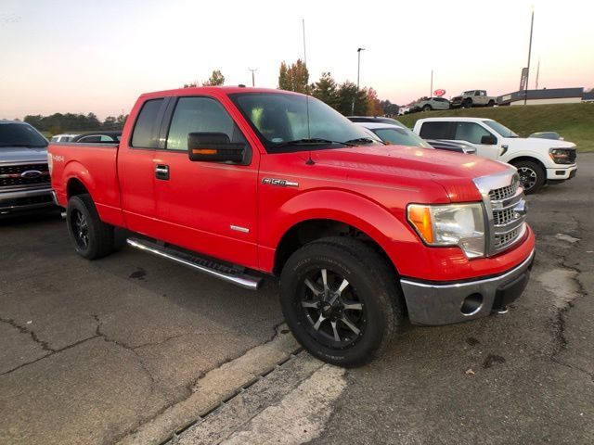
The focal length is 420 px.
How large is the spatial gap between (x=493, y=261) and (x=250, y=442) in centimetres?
173

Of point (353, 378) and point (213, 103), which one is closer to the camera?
point (353, 378)

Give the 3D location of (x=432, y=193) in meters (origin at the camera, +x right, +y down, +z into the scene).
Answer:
(0.77, -0.17, 2.41)

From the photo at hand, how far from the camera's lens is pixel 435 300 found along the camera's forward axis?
246cm

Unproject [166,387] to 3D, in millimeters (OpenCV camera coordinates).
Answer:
(-833, 1059, 2711)

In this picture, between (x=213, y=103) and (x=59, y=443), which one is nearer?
(x=59, y=443)

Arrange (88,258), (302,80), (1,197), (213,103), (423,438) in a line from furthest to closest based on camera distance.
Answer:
(302,80) > (1,197) > (88,258) > (213,103) > (423,438)

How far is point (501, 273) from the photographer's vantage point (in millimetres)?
2582

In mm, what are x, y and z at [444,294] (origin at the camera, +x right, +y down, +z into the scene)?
(849, 415, 2449)

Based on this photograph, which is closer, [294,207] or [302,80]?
[294,207]

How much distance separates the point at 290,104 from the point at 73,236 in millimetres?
3523

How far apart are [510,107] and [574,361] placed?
41.5 metres

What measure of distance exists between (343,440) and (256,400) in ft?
1.98

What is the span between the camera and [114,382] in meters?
2.77

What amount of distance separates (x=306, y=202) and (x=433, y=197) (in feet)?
2.74

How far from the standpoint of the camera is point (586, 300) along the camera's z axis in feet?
12.6

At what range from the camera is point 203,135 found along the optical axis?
300cm

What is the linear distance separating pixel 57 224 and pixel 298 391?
6.35m

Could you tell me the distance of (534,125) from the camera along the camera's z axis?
31797 millimetres

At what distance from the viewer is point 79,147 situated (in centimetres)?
498

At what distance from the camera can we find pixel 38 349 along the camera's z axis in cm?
321

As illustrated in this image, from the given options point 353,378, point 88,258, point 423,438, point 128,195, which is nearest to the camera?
point 423,438

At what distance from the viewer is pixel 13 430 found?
2.35 meters
